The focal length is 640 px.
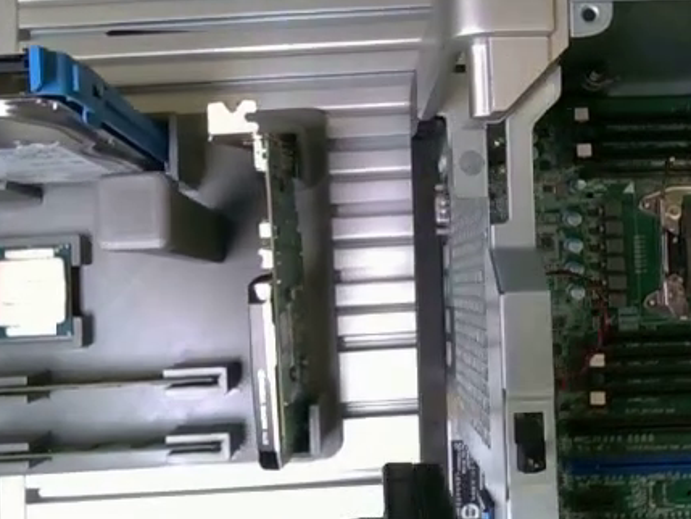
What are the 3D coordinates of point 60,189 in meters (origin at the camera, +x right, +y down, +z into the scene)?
(-0.170, -0.042, 0.382)

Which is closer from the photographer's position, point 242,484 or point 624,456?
point 624,456

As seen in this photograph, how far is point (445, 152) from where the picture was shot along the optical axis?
338 millimetres

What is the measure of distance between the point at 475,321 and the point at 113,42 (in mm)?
288

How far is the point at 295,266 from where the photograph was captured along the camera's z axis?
0.338 m

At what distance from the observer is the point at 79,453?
1.187 ft

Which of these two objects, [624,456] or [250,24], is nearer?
[624,456]

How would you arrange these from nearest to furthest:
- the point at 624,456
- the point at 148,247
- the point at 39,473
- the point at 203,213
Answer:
the point at 148,247
the point at 203,213
the point at 624,456
the point at 39,473

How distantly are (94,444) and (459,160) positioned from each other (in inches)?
10.91

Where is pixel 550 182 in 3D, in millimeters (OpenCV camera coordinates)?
(118, -44, 361)

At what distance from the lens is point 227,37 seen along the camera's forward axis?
0.389m

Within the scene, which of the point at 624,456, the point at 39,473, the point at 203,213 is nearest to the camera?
the point at 203,213

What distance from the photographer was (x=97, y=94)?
0.844 feet

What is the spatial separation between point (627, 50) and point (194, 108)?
0.246 m

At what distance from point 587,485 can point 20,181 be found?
35.8 cm

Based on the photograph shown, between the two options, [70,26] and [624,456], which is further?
[70,26]

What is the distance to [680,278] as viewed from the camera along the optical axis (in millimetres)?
353

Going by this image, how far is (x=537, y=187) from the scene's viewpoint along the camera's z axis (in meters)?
0.362

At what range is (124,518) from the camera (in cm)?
38.0

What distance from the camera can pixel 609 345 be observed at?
0.354m

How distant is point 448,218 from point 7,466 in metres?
0.277

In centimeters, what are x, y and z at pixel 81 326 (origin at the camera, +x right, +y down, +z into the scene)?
(-15.1, 3.8, 36.7)

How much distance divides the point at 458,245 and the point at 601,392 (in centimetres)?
12.8
